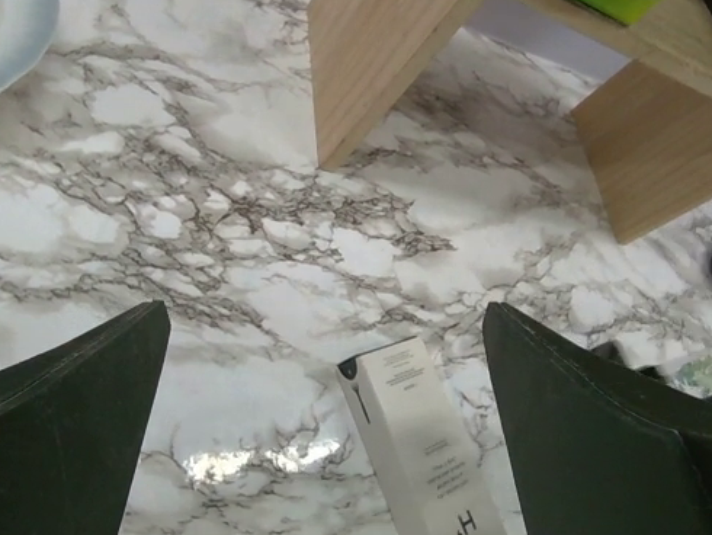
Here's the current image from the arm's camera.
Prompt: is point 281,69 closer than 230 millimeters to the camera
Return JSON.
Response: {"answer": false}

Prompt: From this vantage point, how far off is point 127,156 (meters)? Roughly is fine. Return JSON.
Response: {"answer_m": 0.39}

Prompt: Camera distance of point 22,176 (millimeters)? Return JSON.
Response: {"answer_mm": 347}

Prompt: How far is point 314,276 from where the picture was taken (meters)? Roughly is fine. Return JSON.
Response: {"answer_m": 0.43}

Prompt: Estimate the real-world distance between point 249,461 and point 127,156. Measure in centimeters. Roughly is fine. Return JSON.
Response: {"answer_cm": 22}

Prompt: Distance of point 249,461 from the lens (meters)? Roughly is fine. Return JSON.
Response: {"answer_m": 0.35}

